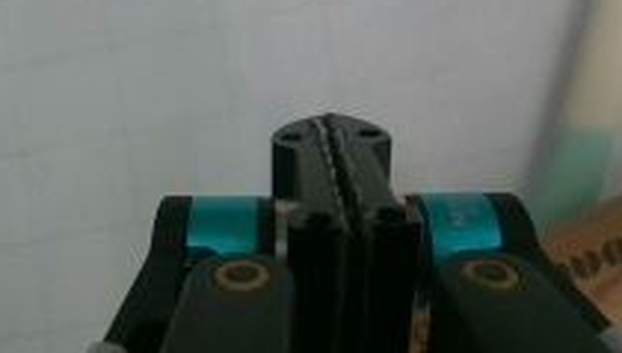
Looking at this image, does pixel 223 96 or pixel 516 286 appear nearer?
pixel 516 286

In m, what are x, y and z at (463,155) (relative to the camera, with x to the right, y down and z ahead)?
(0.031, -0.004, 0.135)

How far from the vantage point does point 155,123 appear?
135 mm

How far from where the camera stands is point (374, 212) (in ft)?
0.253

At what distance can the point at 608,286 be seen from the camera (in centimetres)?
10.9

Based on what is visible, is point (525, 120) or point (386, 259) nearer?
point (386, 259)

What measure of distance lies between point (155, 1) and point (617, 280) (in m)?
0.104

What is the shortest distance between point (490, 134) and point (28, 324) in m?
0.104

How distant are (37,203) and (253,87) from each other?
2.07 inches

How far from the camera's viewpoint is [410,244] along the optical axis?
75mm

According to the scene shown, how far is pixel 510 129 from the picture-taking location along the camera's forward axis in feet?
0.445

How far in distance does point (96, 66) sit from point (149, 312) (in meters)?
0.079

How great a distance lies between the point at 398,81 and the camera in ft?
0.447

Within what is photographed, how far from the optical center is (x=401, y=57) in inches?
5.39

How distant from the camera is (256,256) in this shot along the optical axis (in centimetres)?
7.5

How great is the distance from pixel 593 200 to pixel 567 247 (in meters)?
0.036

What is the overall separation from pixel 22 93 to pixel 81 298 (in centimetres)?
4.6

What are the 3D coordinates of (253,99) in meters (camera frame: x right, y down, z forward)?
(-0.012, -0.016, 0.136)

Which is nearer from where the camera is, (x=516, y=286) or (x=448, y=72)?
(x=516, y=286)

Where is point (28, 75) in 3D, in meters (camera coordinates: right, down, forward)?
(-0.062, -0.022, 0.136)

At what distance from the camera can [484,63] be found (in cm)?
13.7
